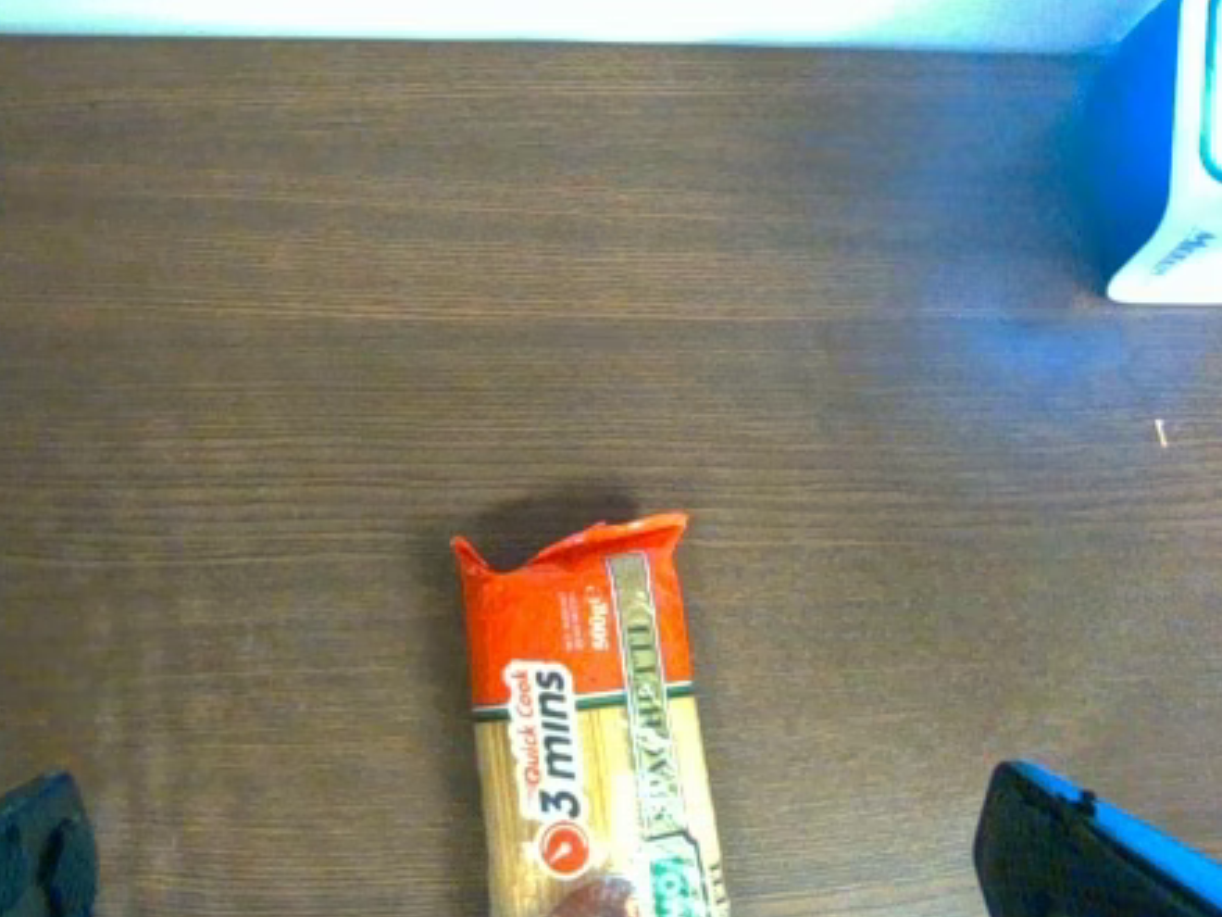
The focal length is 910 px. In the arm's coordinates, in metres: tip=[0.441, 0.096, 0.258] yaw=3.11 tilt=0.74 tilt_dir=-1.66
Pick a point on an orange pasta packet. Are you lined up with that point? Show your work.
Orange pasta packet: pixel (609, 904)
Where the gripper would land if it went straight down: (499, 775)
Offset right in the image: about 0.038 m
Offset up in the image: about -0.043 m
Image right, in the arm's axes = (cos(yaw), sin(yaw)) = (cos(3.11), sin(3.11)) = (-1.000, 0.032)
Image up, in the arm's axes = (-sin(yaw), cos(yaw)) = (-0.032, -1.000)
Move = offset right * image right + offset up * image up = 0.038 * (-1.000, 0.032) + (-0.043) * (-0.032, -1.000) = (-0.037, 0.044) m
Target = tip + move = (0.441, 0.096) + (-0.037, 0.044) = (0.404, 0.140) m
Distance to move = sqrt((-0.037)^2 + 0.044^2) = 0.057 m
Lined up (within 0.02 m)? 0.057 >= 0.02, so no
